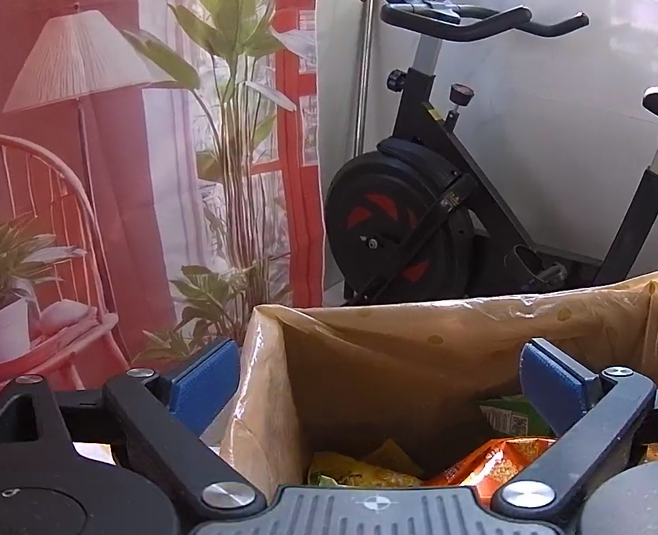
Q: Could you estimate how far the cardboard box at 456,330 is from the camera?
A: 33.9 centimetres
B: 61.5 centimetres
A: A
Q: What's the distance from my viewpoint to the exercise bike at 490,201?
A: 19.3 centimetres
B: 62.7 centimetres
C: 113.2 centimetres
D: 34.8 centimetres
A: C
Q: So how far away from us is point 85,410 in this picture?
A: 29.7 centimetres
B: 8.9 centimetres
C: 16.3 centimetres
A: B
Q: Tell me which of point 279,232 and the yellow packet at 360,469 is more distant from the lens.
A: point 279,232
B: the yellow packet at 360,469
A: A
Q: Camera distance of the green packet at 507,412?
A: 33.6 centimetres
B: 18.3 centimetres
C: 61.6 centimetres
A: A
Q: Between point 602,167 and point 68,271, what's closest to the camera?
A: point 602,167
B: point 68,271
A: B
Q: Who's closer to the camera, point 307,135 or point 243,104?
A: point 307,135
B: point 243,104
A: B
